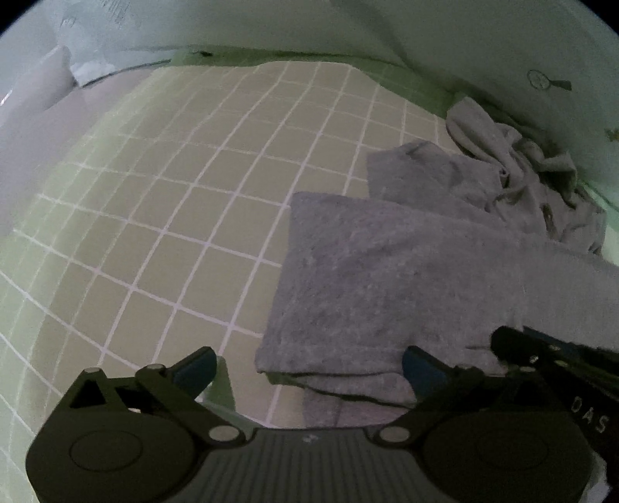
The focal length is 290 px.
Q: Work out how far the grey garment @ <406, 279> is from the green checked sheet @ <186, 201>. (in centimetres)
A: 16.9 cm
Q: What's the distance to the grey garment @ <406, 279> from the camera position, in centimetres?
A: 17.7 cm
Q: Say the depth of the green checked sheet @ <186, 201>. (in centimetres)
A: 20.3 cm
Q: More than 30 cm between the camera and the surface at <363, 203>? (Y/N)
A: N
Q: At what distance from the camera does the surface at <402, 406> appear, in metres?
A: 0.146 m
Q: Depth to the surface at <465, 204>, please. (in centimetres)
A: 19.8 cm
